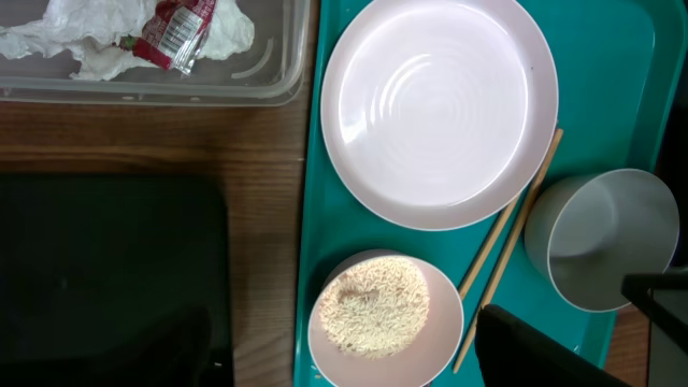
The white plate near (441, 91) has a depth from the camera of 27 cm.
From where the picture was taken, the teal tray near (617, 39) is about 29 cm away.
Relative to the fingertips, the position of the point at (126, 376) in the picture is lower.
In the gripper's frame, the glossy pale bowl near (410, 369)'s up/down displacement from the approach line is 19 cm down.
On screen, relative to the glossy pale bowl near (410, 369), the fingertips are higher.
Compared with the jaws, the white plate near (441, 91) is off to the right.
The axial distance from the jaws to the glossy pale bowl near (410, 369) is 13 cm.
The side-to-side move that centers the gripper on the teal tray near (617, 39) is 23 cm right.
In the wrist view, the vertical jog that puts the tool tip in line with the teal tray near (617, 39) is 6 cm up.
